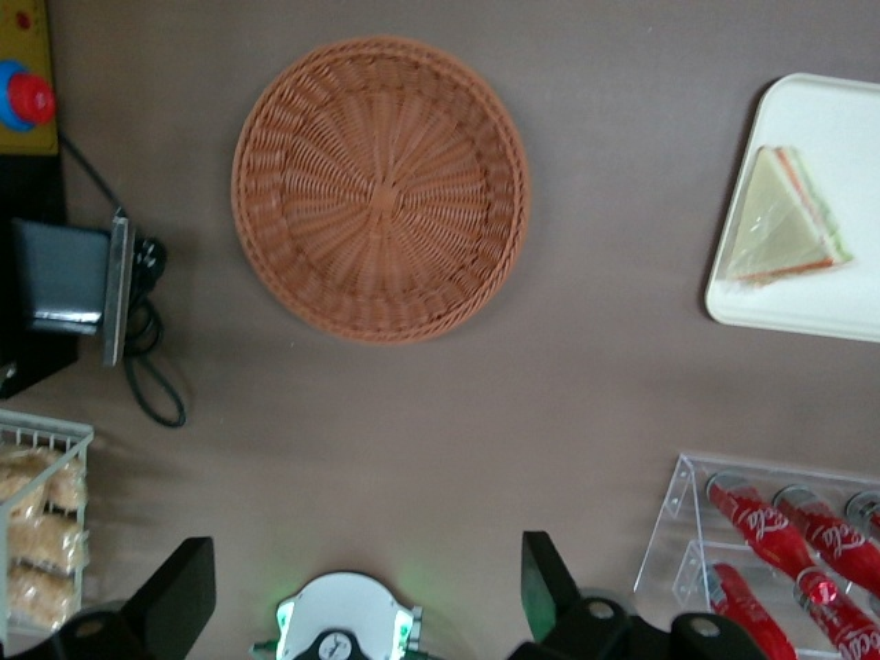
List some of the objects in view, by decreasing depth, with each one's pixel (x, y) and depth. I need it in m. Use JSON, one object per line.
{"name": "clear plastic bin", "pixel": [690, 534], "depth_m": 0.719}
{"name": "plastic wrapped bread", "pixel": [46, 600], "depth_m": 0.647}
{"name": "white wire basket", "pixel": [70, 439], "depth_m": 0.643}
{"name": "plastic wrapped bread", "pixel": [48, 542], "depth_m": 0.629}
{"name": "plastic wrapped bread", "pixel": [66, 490], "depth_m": 0.623}
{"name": "wrapped sandwich", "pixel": [785, 227], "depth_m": 0.590}
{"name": "red cola bottle", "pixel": [843, 547], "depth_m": 0.585}
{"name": "red cola bottle", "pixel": [730, 597], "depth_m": 0.582}
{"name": "red cola bottle", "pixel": [770, 535], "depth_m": 0.581}
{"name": "round wicker basket", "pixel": [381, 186], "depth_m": 0.559}
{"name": "white tray", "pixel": [835, 123], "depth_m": 0.558}
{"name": "red emergency stop button", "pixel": [32, 99], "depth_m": 0.489}

